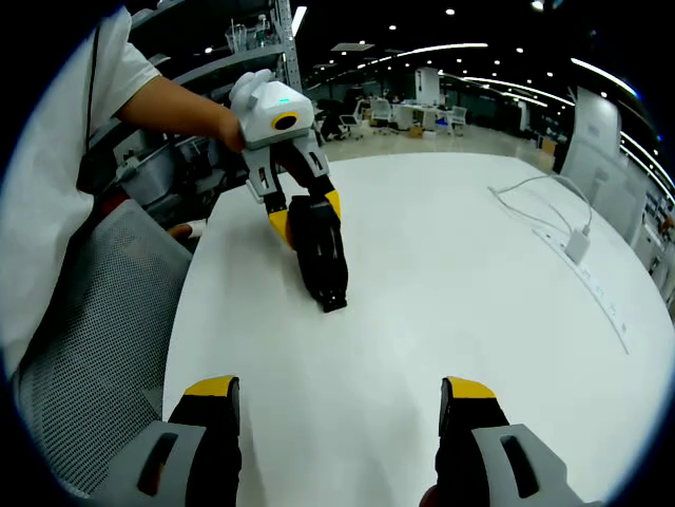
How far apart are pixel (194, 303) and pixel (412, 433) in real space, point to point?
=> 27.1 cm
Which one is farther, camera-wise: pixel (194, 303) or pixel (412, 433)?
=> pixel (194, 303)
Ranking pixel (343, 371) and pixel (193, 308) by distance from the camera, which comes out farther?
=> pixel (193, 308)
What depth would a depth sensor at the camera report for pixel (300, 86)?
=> 69.7 cm
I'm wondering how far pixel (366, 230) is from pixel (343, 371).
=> 18.7 cm
